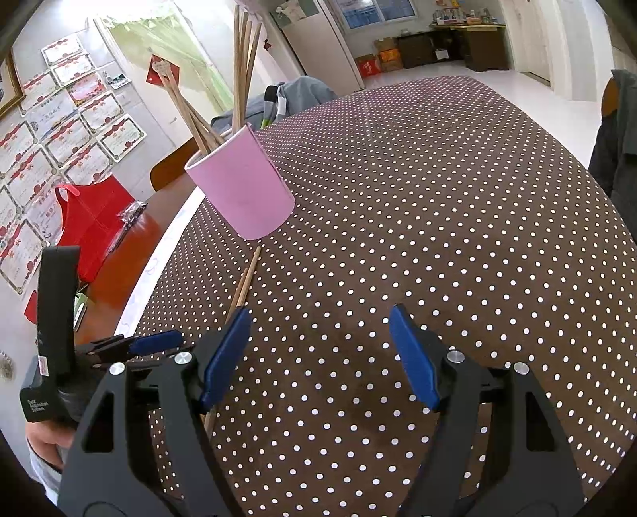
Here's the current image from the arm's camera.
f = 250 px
The camera's distance to the point at (249, 354) comes out to 178 millimetres.
The scene depth at the point at (311, 450) is 114 millimetres.
Of the point at (407, 399) and the point at (408, 52), the lower depth value goes to the point at (407, 399).
The image puts the point at (304, 45) at a depth of 2341 millimetres.
From the point at (408, 52) to the point at (375, 81) it is 833 millimetres.
The point at (458, 195) sits 193 millimetres from the camera.
The point at (375, 81) appears at a camera distance of 2876 millimetres.
